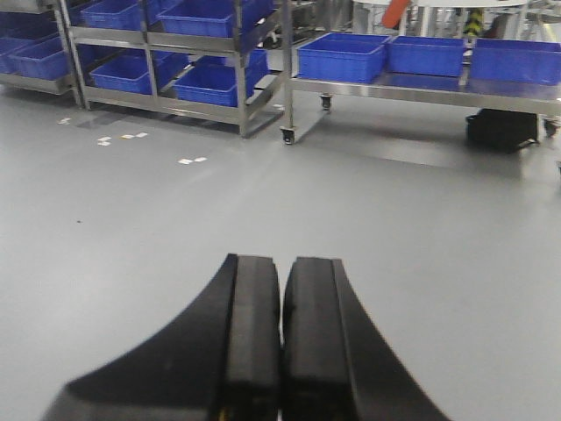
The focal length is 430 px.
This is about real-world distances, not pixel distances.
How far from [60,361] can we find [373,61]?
188.4 cm

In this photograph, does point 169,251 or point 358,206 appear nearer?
point 169,251

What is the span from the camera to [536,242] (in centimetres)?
165.9

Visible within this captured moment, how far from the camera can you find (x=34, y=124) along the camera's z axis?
2850 mm

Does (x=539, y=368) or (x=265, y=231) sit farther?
(x=265, y=231)

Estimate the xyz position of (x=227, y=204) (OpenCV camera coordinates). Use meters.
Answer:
(-0.190, 0.057, 1.928)

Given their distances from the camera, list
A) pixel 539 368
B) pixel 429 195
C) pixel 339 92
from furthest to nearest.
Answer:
pixel 339 92 > pixel 429 195 > pixel 539 368

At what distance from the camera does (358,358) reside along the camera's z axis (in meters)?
0.084

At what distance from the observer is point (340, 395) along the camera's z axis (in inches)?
3.05

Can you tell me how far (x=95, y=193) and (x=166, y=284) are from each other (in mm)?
773

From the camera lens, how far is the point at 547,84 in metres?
2.103

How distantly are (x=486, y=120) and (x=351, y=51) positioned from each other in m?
0.849

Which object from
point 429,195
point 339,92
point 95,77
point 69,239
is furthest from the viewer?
point 95,77

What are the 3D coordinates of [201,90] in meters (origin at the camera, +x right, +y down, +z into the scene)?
(-0.391, -0.575, 2.465)

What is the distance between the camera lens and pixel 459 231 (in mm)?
1732

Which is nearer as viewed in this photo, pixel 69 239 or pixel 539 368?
pixel 539 368

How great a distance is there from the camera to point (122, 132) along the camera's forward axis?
269.8 cm

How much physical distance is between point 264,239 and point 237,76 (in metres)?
1.033

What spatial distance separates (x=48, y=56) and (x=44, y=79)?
152 millimetres

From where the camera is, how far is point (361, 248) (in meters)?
1.651

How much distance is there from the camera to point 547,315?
4.445 ft

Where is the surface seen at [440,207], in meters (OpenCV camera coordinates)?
(0.734, 0.066, 1.881)

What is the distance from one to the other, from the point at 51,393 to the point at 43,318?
30.1 centimetres
